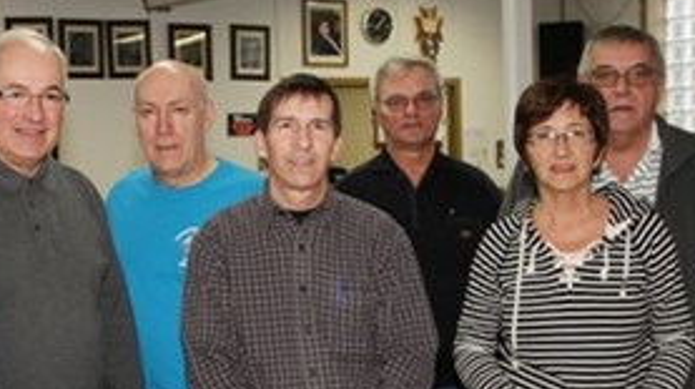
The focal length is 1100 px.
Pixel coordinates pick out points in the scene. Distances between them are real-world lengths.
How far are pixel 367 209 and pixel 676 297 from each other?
0.65 metres

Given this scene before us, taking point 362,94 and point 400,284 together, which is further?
point 362,94

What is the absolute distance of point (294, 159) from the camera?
88.1 inches

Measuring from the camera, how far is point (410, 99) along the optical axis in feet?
10.2

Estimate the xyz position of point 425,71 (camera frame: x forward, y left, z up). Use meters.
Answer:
(3.17, -0.22, 0.35)

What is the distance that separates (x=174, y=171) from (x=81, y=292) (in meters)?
0.49

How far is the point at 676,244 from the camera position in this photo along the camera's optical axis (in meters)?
2.53

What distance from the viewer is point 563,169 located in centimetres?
221

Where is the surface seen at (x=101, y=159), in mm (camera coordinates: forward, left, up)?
(10065, 2274, 325)

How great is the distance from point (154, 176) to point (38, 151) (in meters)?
0.51

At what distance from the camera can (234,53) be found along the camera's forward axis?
10805mm

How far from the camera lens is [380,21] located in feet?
38.3

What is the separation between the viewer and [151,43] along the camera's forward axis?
10.4m

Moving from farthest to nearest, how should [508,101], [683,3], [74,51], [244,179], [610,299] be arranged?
[683,3]
[74,51]
[508,101]
[244,179]
[610,299]

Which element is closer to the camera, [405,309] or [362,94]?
[405,309]

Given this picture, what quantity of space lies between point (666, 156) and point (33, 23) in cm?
812

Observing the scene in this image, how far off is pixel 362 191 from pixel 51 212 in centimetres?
97

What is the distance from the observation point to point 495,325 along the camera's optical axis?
2280 millimetres

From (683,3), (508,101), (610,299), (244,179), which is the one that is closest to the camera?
(610,299)

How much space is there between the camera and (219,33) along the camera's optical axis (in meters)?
10.7

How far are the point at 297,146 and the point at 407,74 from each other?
972mm

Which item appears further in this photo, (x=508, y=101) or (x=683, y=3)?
(x=683, y=3)

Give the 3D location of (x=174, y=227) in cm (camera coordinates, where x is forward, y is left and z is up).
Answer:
(280, 44, -8)
